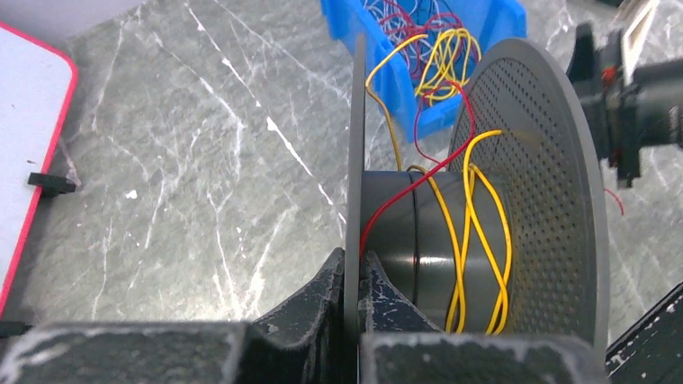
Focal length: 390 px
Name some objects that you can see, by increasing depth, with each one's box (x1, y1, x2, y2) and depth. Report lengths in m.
yellow cable: [463, 130, 512, 334], 0.152 m
yellow cable: [407, 165, 466, 333], 0.154 m
yellow cable: [416, 28, 481, 105], 0.456 m

